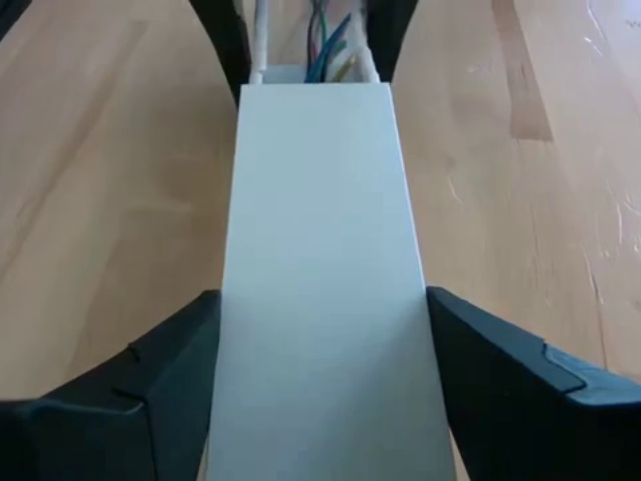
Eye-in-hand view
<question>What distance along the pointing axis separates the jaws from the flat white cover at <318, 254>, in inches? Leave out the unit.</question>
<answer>0.2</answer>
